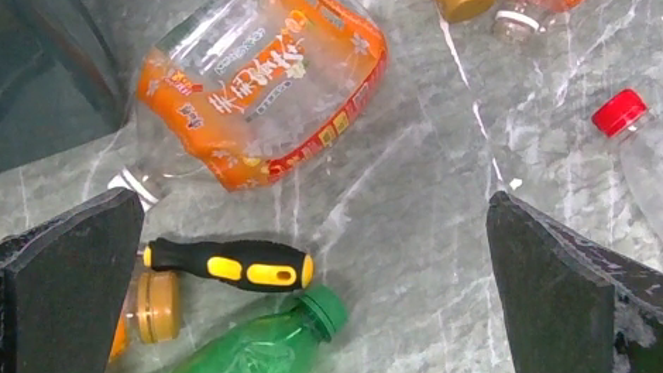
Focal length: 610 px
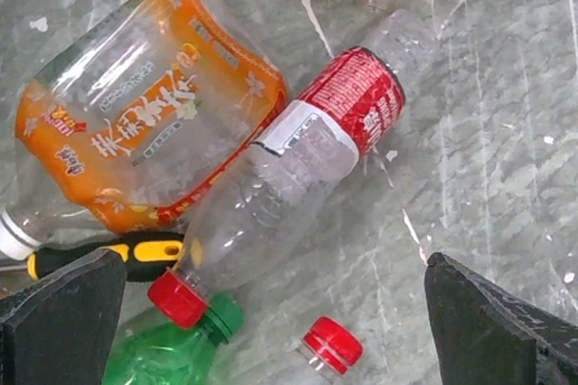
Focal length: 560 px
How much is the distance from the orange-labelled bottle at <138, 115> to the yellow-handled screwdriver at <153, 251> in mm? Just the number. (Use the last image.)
81

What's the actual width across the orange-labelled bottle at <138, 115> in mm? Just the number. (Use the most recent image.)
123

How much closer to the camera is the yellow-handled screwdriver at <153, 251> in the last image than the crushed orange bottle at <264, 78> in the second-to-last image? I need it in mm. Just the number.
55

